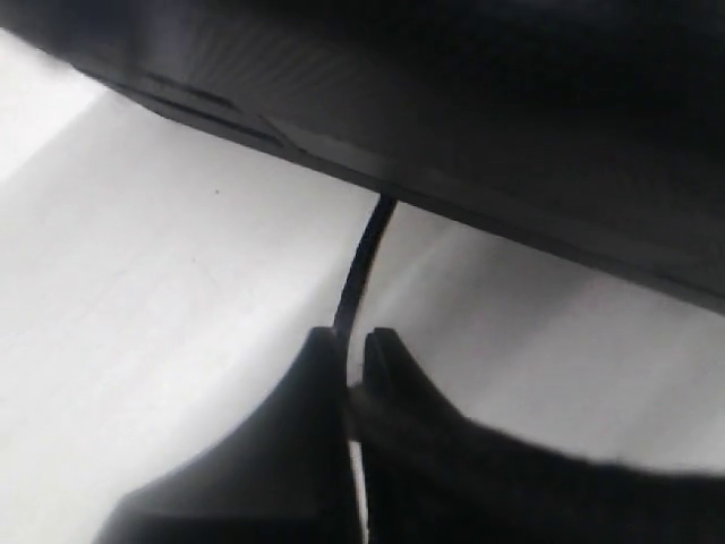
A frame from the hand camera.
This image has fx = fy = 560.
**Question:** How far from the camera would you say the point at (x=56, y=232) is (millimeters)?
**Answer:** Looks like 230 mm.

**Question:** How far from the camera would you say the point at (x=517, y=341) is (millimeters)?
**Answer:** Looks like 216 mm.

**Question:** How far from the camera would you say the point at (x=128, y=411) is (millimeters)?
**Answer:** Looks like 219 mm.

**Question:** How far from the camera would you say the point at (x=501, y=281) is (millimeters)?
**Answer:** Looks like 220 mm.

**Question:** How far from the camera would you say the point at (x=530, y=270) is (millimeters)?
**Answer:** Looks like 220 mm.

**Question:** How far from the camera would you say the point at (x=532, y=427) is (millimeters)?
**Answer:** Looks like 212 mm.

